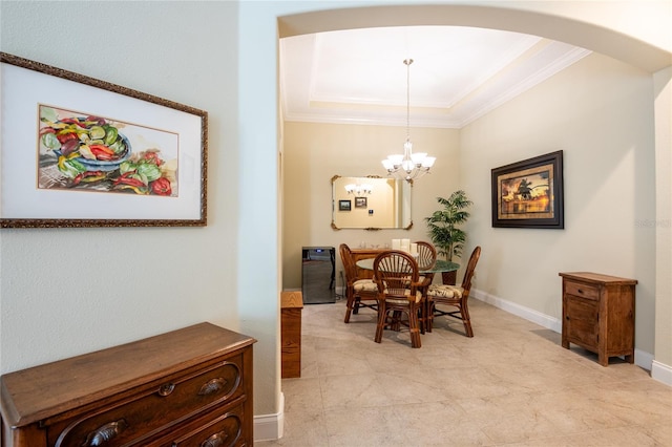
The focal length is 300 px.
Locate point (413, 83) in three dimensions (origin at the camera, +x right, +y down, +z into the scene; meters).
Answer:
(1.15, -2.09, 4.50)

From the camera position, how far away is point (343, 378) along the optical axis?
8.15 ft

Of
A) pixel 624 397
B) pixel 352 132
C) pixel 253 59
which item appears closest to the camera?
pixel 253 59

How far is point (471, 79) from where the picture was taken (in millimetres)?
4379

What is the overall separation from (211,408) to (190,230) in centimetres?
83

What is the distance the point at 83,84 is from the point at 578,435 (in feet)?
10.2

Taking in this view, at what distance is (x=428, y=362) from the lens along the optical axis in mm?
2779

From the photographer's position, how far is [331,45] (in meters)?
3.50

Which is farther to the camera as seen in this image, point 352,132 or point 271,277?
point 352,132

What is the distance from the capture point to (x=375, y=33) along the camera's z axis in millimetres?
3264

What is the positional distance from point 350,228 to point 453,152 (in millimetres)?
2426

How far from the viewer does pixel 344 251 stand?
153 inches

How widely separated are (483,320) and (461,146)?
10.6 feet

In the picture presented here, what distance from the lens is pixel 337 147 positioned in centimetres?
546

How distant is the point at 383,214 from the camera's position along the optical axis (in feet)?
18.2

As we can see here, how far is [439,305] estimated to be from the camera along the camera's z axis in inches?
183

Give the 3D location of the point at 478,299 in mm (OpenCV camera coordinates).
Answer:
(2352, 1258, 4996)

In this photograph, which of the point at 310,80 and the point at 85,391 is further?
the point at 310,80

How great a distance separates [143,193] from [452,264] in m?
3.31

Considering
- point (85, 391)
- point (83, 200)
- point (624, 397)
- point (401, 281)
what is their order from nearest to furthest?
point (85, 391) → point (83, 200) → point (624, 397) → point (401, 281)

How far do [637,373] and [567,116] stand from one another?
2622 mm

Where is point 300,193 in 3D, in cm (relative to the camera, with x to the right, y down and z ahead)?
(-63, -53, 538)

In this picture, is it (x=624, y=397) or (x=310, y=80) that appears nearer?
(x=624, y=397)
